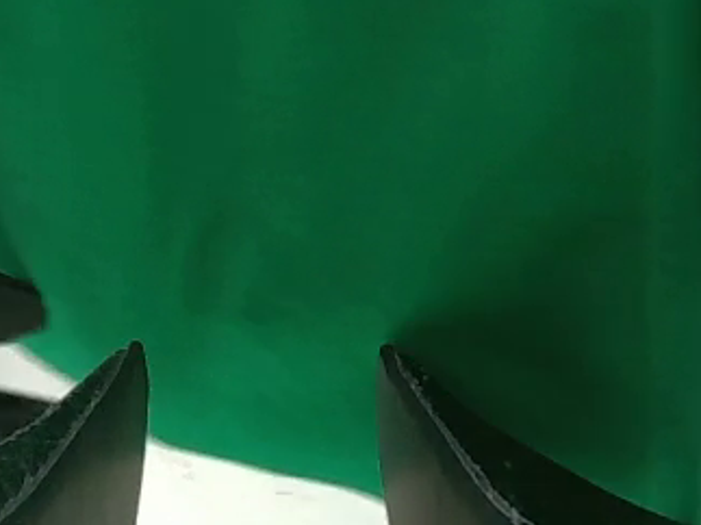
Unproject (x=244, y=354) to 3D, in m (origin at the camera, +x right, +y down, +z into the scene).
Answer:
(-0.024, 0.020, 0.186)

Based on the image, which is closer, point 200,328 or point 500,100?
point 500,100

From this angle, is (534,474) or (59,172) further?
(59,172)

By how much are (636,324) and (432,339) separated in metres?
0.04

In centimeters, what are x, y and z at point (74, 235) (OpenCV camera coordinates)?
(-6.8, -0.7, 20.3)

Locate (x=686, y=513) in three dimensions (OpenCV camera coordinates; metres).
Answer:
(0.058, 0.044, 0.153)

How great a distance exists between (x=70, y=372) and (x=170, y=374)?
4.0cm

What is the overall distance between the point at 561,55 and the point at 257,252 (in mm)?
73

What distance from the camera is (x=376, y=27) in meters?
0.14

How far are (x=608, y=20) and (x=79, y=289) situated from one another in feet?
0.47

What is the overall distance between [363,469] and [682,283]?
8.0cm

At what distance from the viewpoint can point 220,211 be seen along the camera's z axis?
6.82 inches

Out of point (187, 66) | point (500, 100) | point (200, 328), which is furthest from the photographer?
point (200, 328)

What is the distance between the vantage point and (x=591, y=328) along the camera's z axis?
14.2 cm

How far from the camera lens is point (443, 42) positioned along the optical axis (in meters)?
0.13

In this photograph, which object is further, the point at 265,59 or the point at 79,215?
the point at 79,215

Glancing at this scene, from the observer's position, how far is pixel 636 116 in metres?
0.12

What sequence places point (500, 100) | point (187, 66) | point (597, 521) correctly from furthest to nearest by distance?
point (187, 66)
point (500, 100)
point (597, 521)

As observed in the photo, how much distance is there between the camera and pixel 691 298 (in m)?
0.14

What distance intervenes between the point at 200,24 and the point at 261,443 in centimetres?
9.6

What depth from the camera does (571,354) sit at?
0.478 ft

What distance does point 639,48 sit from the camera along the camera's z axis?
12.1 centimetres

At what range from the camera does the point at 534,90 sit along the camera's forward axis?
5.07 inches
